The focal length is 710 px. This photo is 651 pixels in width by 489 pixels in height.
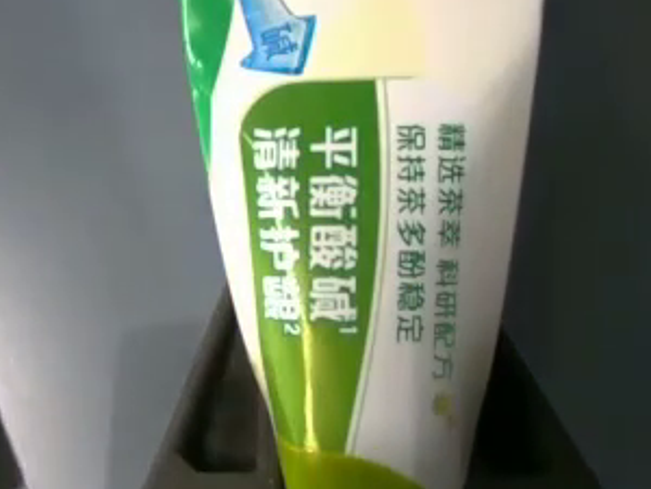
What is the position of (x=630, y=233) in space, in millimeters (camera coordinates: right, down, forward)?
(84, -3, 204)

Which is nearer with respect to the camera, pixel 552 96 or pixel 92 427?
pixel 92 427

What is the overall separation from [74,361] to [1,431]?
2.1 centimetres

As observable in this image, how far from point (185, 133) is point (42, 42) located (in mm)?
41

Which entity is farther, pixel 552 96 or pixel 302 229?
pixel 552 96

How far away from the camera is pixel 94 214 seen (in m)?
0.167

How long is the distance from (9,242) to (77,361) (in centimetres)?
3.1

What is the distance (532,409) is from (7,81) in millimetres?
142

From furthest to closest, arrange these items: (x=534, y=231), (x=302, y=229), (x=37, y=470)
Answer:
(x=534, y=231)
(x=37, y=470)
(x=302, y=229)

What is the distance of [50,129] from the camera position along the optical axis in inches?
6.68

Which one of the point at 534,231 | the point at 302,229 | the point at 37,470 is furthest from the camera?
the point at 534,231

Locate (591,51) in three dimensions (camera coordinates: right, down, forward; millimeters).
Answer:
(76, -55, 216)

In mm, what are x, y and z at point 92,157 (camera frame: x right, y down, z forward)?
(-56, -21, 171)

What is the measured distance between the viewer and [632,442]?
18.9 centimetres

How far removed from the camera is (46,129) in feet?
0.556

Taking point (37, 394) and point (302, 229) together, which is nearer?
point (302, 229)

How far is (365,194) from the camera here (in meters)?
0.065

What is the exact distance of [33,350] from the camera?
15.7 centimetres

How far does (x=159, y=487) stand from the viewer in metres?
0.078

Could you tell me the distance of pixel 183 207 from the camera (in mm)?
174

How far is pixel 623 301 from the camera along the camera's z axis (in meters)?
0.199

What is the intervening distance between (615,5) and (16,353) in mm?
192
